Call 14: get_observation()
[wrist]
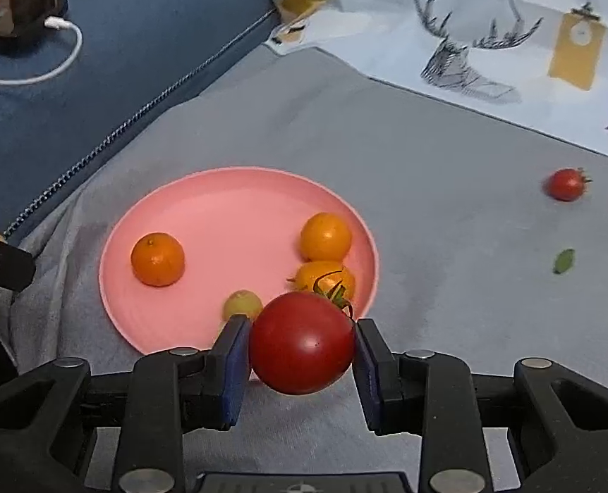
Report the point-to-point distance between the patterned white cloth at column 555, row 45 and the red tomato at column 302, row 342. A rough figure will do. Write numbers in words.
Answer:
Sixty-four centimetres.
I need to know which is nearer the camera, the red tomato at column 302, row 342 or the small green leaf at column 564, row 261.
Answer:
The red tomato.
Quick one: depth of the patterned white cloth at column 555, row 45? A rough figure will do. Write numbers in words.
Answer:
Sixty centimetres.
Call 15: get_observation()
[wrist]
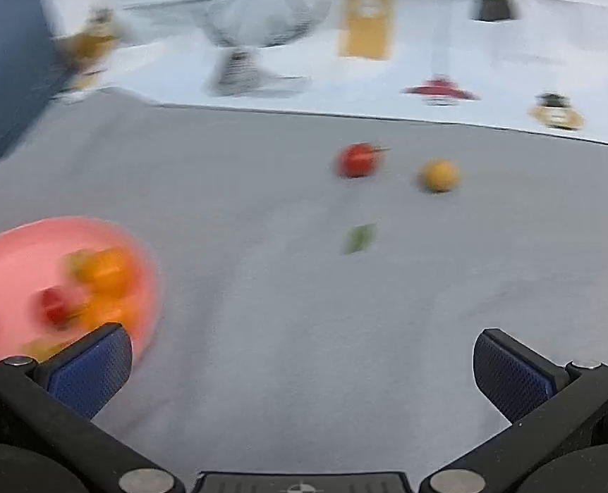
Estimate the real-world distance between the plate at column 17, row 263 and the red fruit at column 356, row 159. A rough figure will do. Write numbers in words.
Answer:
Thirty-two centimetres.
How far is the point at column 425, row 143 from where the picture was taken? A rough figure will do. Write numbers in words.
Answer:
Fifty-one centimetres.
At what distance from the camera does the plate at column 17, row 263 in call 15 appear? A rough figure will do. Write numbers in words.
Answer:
Forty centimetres.
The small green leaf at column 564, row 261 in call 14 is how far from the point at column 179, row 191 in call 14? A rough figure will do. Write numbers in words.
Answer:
Thirty-two centimetres.
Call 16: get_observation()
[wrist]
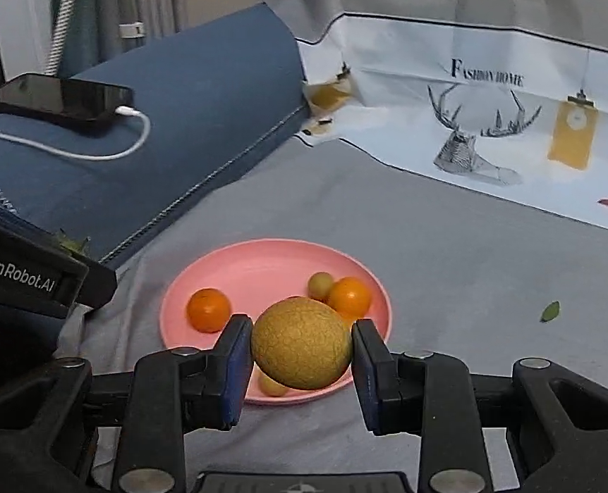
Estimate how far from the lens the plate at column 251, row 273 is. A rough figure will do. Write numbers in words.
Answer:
Fifty-two centimetres.
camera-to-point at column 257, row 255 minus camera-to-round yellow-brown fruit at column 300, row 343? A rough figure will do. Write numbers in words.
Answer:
Thirty-nine centimetres.
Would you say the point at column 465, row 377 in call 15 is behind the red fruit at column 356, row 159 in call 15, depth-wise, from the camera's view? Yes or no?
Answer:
No.
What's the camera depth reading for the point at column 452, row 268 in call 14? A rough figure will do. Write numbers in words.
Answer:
Forty centimetres.
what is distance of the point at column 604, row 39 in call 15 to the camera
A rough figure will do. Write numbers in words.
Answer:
Fifty-seven centimetres.
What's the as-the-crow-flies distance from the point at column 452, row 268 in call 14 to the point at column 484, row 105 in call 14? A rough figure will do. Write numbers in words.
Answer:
Twenty-six centimetres.
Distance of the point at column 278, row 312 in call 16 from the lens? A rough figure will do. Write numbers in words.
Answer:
Fourteen centimetres.
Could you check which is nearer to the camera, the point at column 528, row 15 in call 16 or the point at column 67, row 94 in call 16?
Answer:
The point at column 67, row 94 in call 16.
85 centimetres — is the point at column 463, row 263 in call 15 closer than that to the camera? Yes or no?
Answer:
Yes.
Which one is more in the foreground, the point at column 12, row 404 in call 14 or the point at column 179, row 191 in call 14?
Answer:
The point at column 12, row 404 in call 14.
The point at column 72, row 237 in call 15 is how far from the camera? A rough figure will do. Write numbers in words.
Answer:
Forty-two centimetres.
